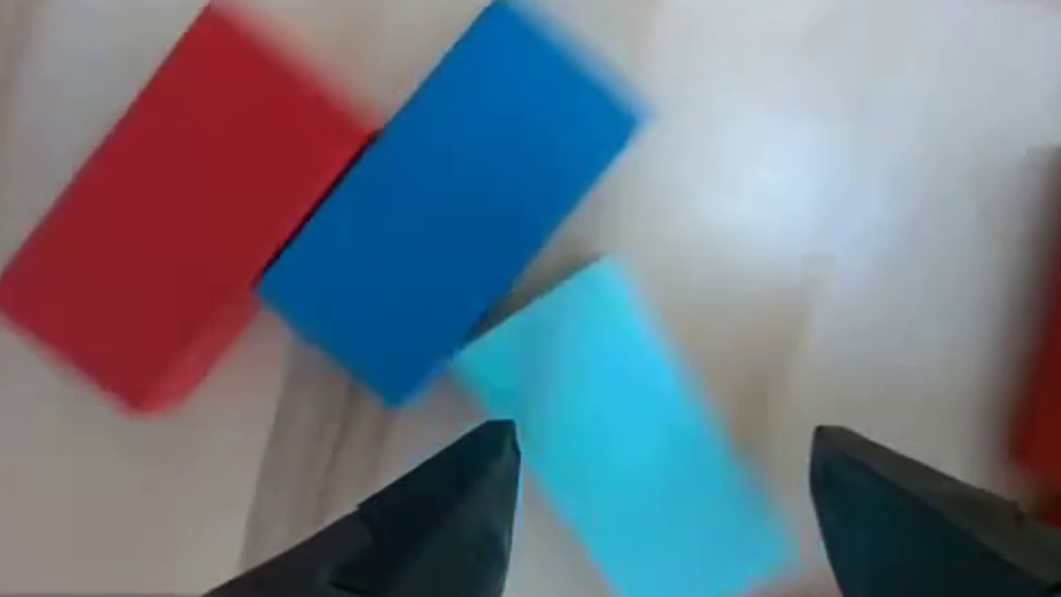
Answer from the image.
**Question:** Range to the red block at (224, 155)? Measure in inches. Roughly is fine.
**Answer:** 4 inches

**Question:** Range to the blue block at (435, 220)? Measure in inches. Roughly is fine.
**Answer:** 4 inches

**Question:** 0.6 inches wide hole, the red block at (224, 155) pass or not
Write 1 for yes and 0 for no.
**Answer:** 0

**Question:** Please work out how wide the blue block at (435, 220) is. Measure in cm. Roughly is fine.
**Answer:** 3 centimetres

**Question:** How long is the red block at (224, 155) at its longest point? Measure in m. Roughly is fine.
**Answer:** 0.06 metres

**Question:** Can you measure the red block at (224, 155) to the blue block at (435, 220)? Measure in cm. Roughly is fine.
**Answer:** 3 centimetres

